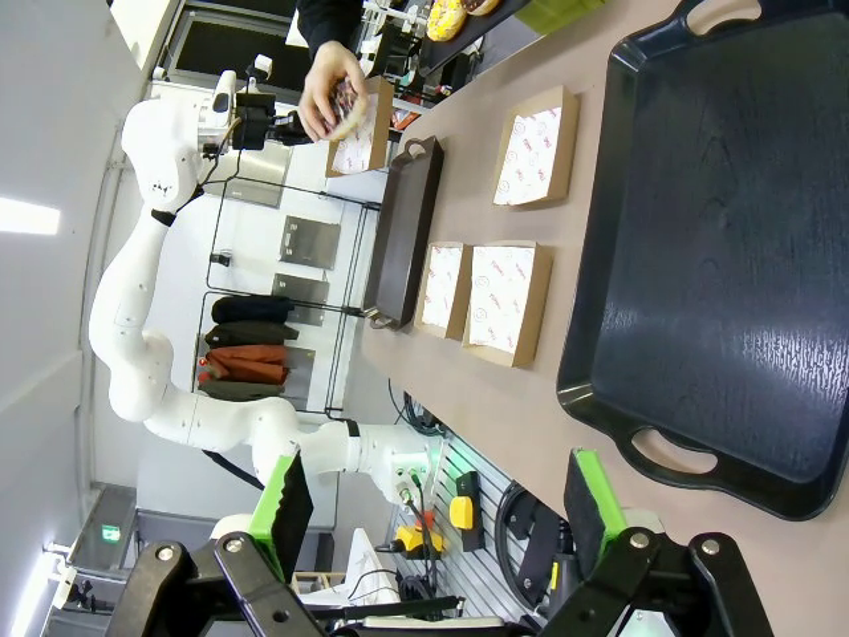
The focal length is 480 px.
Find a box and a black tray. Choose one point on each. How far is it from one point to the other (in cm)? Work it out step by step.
Box: pixel (487, 295), depth ≈ 62.3 cm
Black tray: pixel (709, 337), depth ≈ 32.6 cm
Difference across the image ≈ 14.6 cm
Depth difference = 62.3 - 32.6 = 29.7 cm
Straight-line distance = sqrt(difference across the image^2 + depth difference^2) = sqrt(14.6^2 + 29.7^2) = 33.1 cm
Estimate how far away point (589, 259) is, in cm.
44.1
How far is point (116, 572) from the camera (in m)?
2.808
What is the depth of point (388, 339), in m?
1.026
